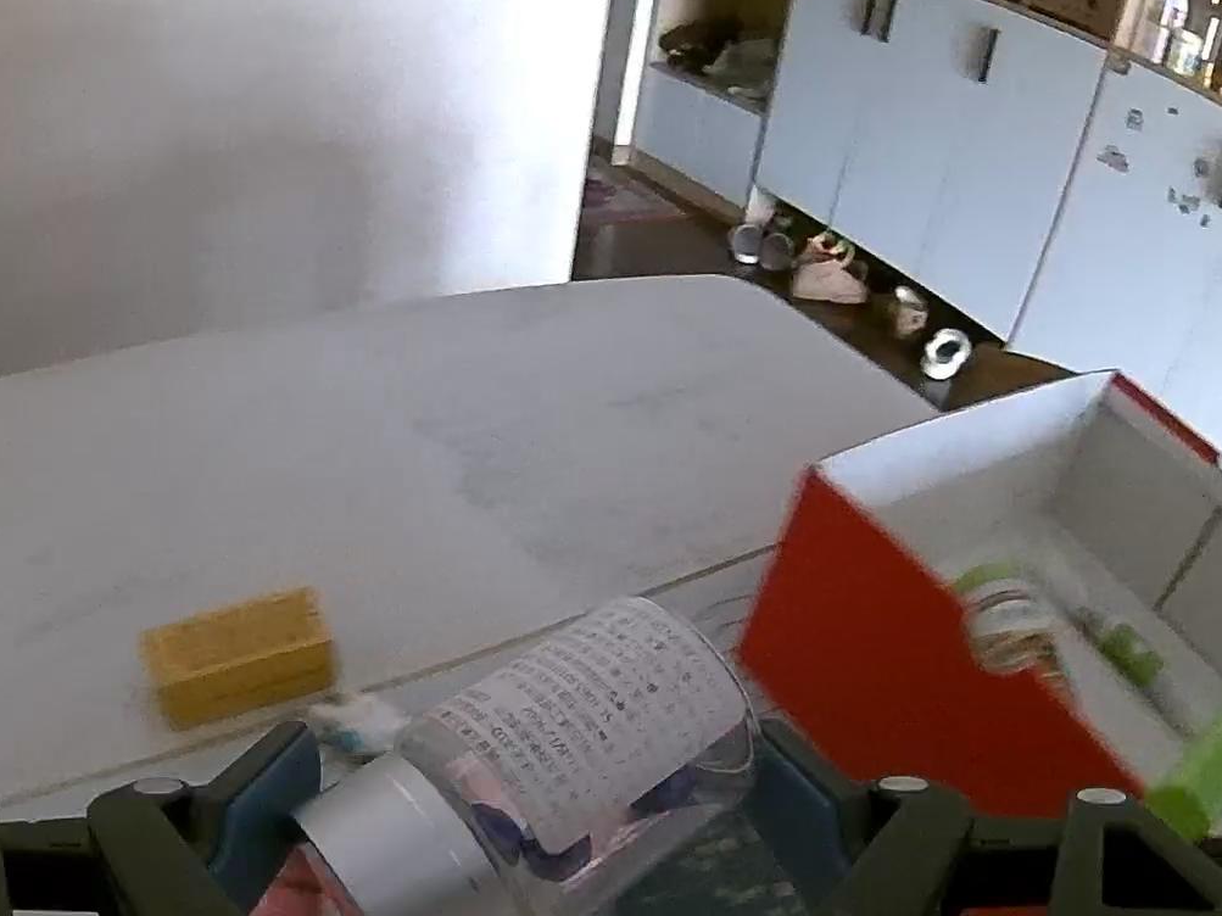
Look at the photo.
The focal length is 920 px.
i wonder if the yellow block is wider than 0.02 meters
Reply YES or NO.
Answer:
YES
